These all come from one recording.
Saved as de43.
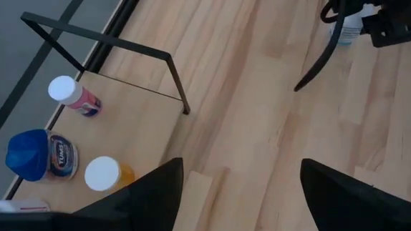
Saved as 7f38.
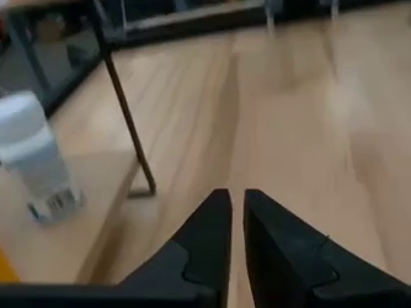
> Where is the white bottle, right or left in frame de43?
Left
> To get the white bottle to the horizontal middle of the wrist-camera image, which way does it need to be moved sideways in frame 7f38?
Right
